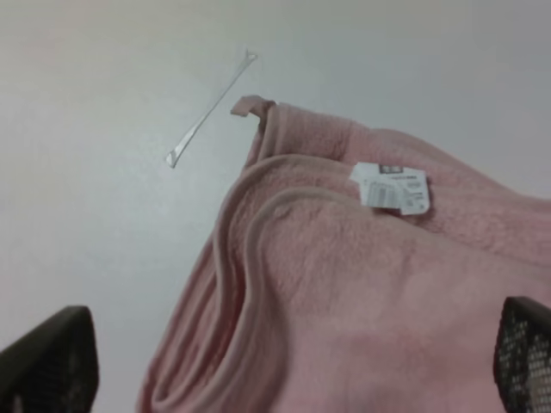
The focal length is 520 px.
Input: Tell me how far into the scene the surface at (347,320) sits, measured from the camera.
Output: 240 millimetres.
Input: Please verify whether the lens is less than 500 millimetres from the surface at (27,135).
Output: Yes.
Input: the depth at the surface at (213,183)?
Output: 322 millimetres.
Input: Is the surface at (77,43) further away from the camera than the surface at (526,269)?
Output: Yes.
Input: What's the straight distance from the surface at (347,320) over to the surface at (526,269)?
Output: 80 millimetres.
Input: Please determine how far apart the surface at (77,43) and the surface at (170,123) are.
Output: 92 millimetres.
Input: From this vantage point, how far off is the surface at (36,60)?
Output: 363 millimetres.
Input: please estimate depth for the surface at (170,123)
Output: 335 millimetres.
